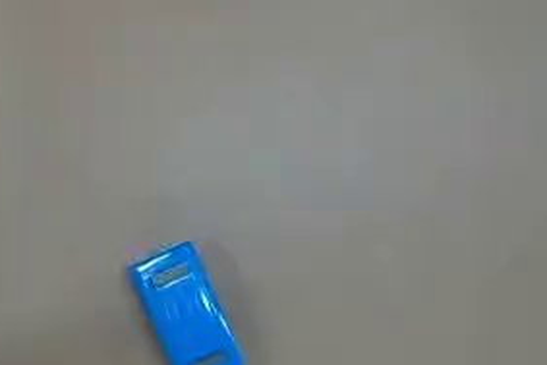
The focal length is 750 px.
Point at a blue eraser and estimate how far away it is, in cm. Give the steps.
Pixel: (172, 286)
Endpoints: (156, 331), (219, 303)
Size in the image = √((219 - 156)² + (331 - 303)²) = 69 px
Actual size ≈ 5.2 cm
Distance from the camera = focal length · actual size / size in the image = 750 · 5.2 / 69 = 56.5 cm
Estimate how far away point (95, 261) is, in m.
0.597
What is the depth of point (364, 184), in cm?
60.1
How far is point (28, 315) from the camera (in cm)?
59.5
